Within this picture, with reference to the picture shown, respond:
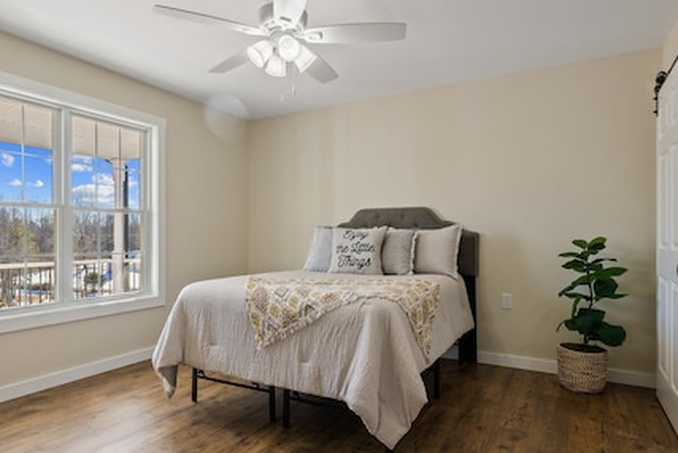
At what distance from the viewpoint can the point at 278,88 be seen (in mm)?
3965

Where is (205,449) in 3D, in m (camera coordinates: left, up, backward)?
(0.68, -1.12, -2.15)

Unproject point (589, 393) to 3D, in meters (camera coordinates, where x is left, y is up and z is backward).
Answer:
(-1.70, -1.14, -3.05)

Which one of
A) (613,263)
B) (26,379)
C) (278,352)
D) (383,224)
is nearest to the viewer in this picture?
(278,352)

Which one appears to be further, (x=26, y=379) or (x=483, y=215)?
(x=483, y=215)

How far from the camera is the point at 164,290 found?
3.91 metres

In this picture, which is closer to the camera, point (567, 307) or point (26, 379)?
point (26, 379)

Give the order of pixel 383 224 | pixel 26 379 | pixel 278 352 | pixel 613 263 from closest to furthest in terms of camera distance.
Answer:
pixel 278 352 → pixel 26 379 → pixel 613 263 → pixel 383 224

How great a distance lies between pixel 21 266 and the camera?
2991 mm

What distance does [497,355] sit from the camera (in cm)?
371

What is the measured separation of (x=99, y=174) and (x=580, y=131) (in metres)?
3.86

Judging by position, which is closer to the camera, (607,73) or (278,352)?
(278,352)

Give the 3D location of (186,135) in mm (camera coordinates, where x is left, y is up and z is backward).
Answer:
(1481, 870, -4184)

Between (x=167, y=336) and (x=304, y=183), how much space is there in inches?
97.1

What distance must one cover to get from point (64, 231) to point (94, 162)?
2.12ft

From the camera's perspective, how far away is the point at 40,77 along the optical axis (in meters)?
3.01

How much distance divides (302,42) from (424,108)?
6.12 ft

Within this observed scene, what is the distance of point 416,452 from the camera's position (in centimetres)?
218

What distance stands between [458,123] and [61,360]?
3.69m

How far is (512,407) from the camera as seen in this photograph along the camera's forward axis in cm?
279

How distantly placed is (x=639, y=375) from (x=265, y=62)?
3.34 m

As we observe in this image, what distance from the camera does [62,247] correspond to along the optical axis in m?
3.21

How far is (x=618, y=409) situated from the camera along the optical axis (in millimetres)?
2785
